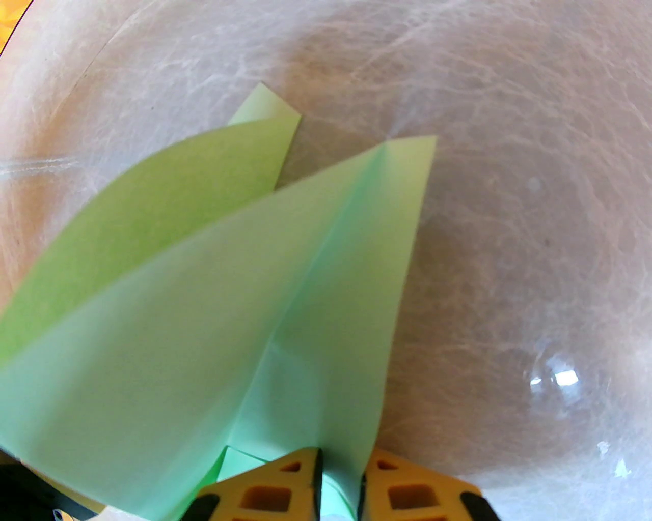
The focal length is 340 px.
The depth of pixel 449,458 is 8.1cm.
Pixel 203,305 sits 6.9cm from the camera.
Relative to the camera, pixel 357,35 sits at a depth of 6.5cm.
